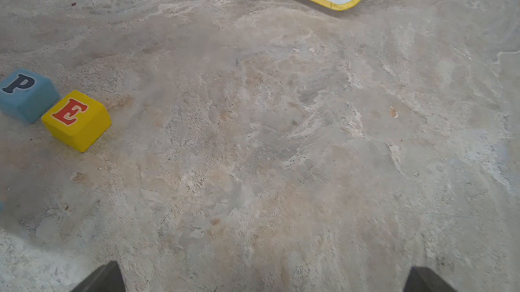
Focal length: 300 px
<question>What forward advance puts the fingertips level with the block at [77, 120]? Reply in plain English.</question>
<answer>4.5 inches along the approach axis.</answer>
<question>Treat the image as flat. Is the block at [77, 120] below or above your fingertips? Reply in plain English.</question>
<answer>In the image, the block at [77, 120] is above the fingertips.</answer>
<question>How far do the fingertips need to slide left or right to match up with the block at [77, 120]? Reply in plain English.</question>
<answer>Close to 5.0 inches left.</answer>
